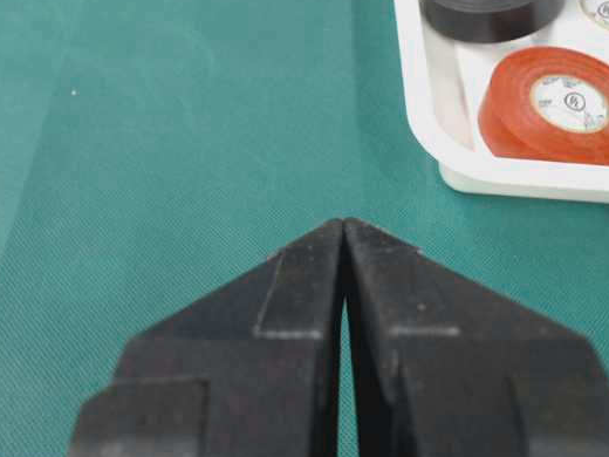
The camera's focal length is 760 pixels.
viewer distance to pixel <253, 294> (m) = 0.108
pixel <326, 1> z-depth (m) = 0.384
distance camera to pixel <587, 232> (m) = 0.310
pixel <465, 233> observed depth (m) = 0.304
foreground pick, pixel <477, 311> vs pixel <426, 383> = pixel <426, 383>
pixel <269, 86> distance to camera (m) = 0.343
